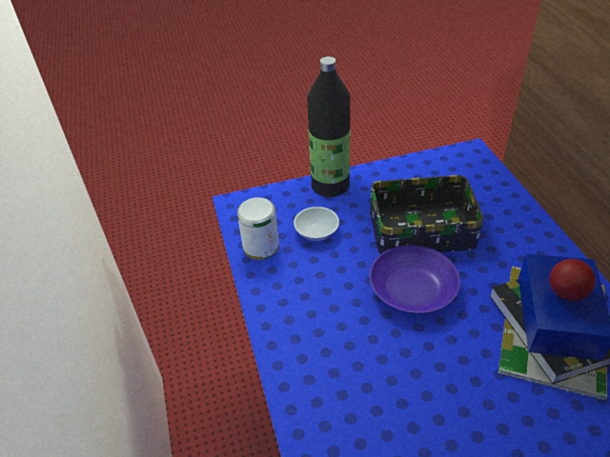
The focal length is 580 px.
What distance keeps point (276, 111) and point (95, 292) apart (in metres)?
1.837

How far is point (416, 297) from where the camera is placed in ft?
3.540

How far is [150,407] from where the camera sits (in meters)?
1.391

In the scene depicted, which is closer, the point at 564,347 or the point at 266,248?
the point at 564,347

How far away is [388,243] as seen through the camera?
1137 millimetres

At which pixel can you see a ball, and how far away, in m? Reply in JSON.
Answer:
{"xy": [572, 280], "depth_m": 0.896}

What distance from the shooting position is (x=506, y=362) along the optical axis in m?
0.965

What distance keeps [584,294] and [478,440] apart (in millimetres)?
279

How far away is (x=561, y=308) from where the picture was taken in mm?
927

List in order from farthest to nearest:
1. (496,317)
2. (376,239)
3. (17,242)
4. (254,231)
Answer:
(376,239) → (254,231) → (496,317) → (17,242)

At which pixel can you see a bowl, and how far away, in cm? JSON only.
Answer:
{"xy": [316, 223], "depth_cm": 123.6}

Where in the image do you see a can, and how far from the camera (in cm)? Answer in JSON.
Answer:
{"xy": [258, 228], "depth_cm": 110.6}

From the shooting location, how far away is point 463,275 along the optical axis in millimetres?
1118

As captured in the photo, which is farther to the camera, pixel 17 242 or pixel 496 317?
pixel 496 317

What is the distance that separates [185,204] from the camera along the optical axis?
7.585 feet

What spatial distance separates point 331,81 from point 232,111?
172.9 centimetres

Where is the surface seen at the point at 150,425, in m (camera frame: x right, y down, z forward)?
(-0.357, 0.454, 1.335)

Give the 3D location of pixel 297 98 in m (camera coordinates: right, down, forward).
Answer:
(-0.035, -0.639, 2.845)

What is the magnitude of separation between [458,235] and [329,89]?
382 mm

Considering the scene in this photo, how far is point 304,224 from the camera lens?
1.229 metres
